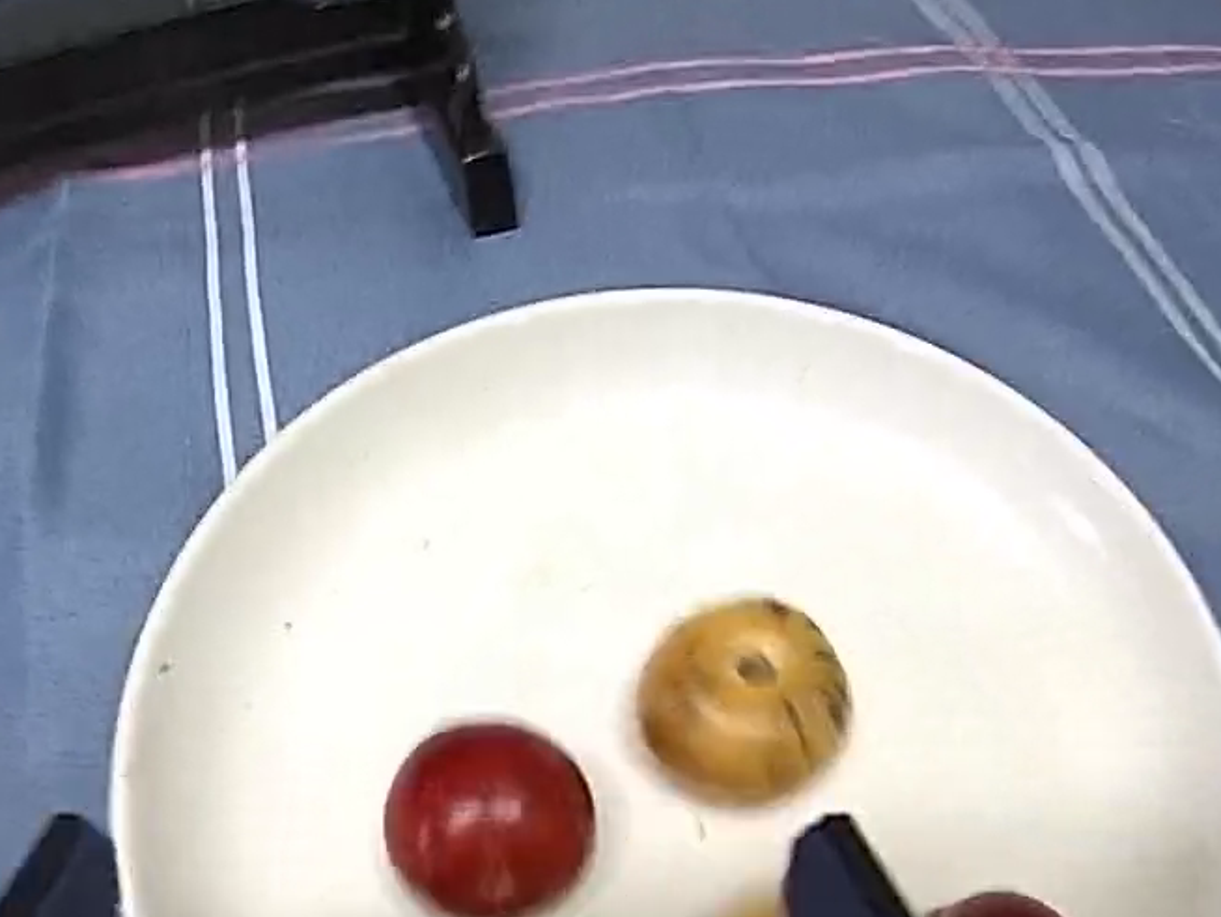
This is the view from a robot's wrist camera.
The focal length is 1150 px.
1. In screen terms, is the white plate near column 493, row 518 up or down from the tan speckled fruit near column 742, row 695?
Up.
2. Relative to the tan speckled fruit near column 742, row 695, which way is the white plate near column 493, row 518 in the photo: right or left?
Left.
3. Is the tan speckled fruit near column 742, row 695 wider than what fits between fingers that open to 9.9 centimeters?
No.
